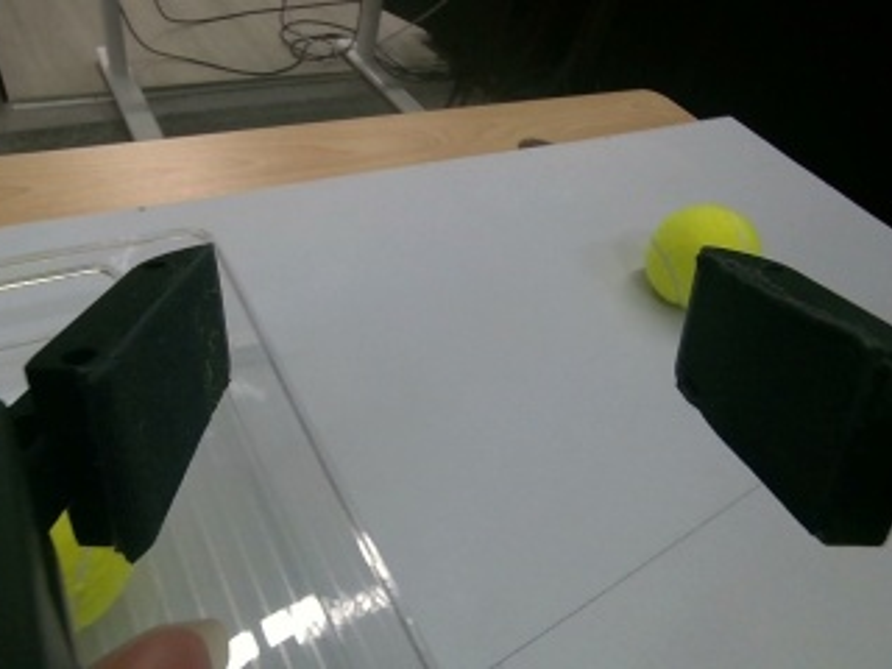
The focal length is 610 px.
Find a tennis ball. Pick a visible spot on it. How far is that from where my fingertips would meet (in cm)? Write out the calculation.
Where the fingertips would meet: at (441, 308), depth ≈ 10.8 cm
Tennis ball: at (709, 224), depth ≈ 36.3 cm
Ahead = object depth - fingertip depth = 36.3 - 10.8 = 25.5 cm
Right of the fingertips ≈ 17.3 cm
Down from the fingertips ≈ -6.2 cm
Total distance = sqrt(ahead^2 + right^2 + down^2) = sqrt(25.5^2 + 17.3^2 + (-6.2)^2) = 31.4 cm
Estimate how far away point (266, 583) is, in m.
0.225
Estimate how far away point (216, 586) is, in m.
0.221
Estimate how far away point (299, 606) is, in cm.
22.2
